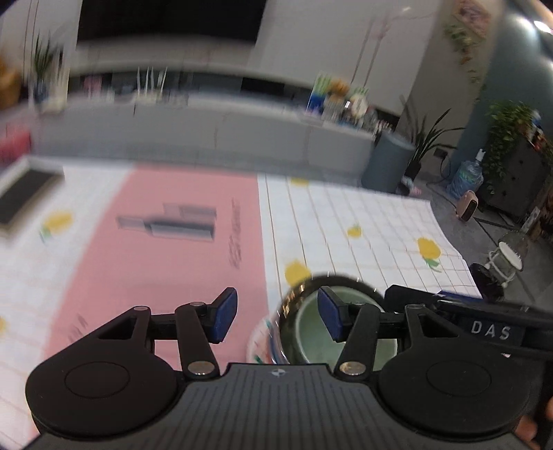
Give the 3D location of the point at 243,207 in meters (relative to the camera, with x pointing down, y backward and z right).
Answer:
(-0.045, -0.490, -0.065)

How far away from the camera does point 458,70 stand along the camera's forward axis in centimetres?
138.8

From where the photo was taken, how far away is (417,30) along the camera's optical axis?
47.64 inches

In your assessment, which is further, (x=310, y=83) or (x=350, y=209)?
(x=310, y=83)

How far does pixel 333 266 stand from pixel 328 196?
224mm

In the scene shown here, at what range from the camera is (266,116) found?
54.65 inches

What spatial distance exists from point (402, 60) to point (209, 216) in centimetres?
182.1

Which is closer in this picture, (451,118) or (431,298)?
(431,298)

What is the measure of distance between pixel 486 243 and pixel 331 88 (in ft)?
5.497

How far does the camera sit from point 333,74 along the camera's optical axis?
145.9 centimetres

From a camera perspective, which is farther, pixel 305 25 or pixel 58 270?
pixel 305 25

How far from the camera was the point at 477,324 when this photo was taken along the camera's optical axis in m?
0.108

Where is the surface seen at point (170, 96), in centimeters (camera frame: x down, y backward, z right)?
(-82.3, -132.5, -65.0)

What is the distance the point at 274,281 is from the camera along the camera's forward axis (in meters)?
0.374

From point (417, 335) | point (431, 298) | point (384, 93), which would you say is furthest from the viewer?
point (384, 93)

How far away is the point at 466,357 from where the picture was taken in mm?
52

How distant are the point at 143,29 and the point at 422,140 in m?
2.037

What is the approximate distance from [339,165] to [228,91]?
0.896 m

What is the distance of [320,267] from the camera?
1.364 ft

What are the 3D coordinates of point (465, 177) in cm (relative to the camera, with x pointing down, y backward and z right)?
(-49.2, -188.3, 174.5)

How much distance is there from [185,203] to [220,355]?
294mm

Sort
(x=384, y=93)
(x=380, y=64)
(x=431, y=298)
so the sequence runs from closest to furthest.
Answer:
(x=431, y=298) < (x=380, y=64) < (x=384, y=93)

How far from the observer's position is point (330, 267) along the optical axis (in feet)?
1.382
